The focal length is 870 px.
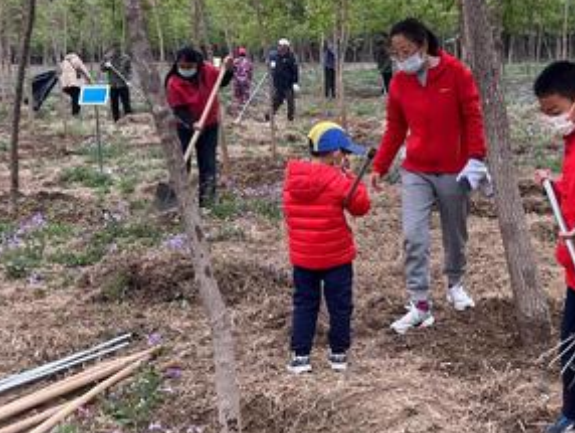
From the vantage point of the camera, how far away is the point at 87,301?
282 inches

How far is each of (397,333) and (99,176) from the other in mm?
7897

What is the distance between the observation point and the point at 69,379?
5389 mm

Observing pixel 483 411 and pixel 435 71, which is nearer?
pixel 483 411

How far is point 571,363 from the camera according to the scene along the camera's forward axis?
395cm

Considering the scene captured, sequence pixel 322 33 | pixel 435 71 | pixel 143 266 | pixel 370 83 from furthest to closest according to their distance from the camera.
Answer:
pixel 370 83 > pixel 322 33 > pixel 143 266 > pixel 435 71

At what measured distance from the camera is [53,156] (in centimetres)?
1591

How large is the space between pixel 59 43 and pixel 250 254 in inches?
1512

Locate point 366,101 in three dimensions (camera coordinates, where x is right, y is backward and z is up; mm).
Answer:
(2405, -25788, 3437)

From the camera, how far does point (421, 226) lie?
5.80 m

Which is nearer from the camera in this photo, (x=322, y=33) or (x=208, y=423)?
(x=208, y=423)

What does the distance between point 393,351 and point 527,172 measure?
6833mm

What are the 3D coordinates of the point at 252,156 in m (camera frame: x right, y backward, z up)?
(-0.58, -15.36, 1.06)

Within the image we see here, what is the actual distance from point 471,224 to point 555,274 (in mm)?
1969

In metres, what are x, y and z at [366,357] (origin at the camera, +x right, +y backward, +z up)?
(0.51, -5.53, -0.89)

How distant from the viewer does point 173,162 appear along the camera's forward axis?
4.08m

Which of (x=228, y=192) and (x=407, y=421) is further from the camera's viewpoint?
(x=228, y=192)

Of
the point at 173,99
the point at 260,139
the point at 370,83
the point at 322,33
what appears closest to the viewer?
the point at 173,99

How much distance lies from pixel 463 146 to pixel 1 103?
22.3 metres

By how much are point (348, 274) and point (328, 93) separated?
21.5 m

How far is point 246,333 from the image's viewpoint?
6169mm

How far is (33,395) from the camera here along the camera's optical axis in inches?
205

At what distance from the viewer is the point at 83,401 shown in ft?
16.8
